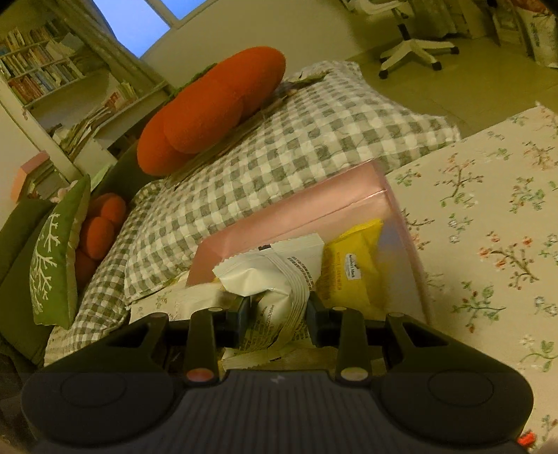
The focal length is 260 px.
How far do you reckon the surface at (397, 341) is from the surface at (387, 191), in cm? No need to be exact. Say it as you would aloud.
twenty centimetres
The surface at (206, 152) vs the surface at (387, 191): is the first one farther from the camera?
yes
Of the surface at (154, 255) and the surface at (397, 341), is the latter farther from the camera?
no
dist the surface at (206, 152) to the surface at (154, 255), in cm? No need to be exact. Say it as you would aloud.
twenty centimetres
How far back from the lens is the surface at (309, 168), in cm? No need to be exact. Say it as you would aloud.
thirty-one centimetres
